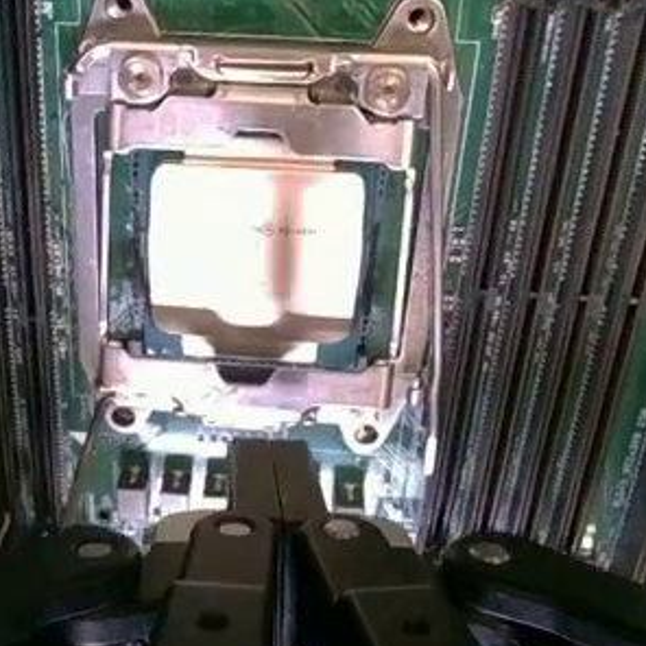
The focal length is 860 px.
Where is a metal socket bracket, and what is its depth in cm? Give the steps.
Position in the image: (330, 101)
Edge pixels: (75, 210), (443, 223)
Apparent size = √((443 − 75)² + (223 − 210)²) = 368 px
Actual size ≈ 7.6 cm
Depth = focal length × actual size ÷ apparent size = 860 × 7.6 ÷ 368 = 17.8 cm
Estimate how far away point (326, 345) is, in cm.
18.3
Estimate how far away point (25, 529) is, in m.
0.217
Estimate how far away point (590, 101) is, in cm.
16.1
